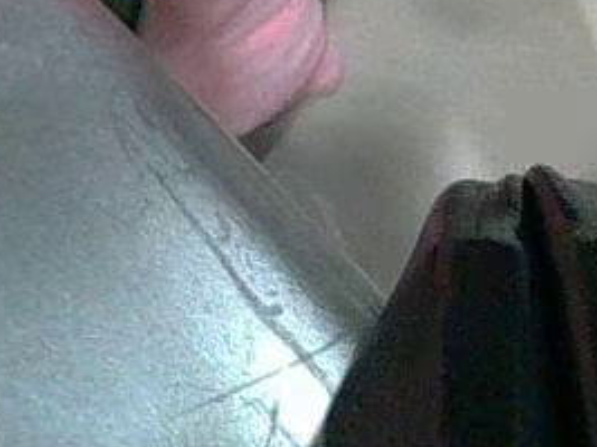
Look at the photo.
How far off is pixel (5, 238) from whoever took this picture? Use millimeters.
Approx. 104 millimeters.

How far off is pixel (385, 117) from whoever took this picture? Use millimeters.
Approx. 546 millimeters.

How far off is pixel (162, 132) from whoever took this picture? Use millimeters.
Approx. 111 millimeters.

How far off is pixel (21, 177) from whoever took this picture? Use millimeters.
Approx. 108 millimeters.

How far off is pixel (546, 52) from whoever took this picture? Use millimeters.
Approx. 569 millimeters.

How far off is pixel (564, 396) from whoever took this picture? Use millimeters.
Approx. 64 millimeters.

